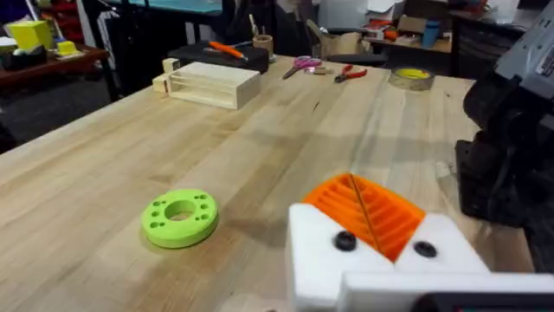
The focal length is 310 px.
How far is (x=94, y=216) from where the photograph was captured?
1.327 feet

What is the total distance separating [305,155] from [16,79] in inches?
49.48

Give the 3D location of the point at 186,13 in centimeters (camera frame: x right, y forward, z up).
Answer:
(-51.1, 182.8, 84.5)

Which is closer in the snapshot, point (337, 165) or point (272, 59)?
point (337, 165)

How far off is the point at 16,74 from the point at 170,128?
3.291ft

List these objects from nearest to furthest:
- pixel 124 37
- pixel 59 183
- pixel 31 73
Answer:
pixel 59 183 → pixel 31 73 → pixel 124 37

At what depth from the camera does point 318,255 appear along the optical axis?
10.7 centimetres

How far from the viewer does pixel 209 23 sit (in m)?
1.769

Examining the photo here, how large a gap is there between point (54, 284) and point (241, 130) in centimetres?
37.1

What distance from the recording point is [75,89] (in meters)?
3.187

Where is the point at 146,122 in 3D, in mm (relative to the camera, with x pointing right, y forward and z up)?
(-254, 627, 73)

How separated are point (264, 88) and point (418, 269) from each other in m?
0.716

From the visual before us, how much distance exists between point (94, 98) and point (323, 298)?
3.450 m

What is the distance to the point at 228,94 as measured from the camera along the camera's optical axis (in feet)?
2.227

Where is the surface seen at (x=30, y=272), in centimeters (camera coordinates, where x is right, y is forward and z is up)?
(-25.9, 33.4, -12.0)

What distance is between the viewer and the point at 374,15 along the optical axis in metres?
2.177

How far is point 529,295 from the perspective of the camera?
0.081m

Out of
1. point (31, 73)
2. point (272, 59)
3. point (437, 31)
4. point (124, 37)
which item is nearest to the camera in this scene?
point (272, 59)

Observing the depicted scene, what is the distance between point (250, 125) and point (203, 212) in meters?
0.276

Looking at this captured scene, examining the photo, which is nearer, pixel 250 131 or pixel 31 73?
pixel 250 131

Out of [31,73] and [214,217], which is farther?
[31,73]

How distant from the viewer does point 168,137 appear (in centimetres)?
57.7

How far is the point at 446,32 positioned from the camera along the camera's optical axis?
1993 millimetres
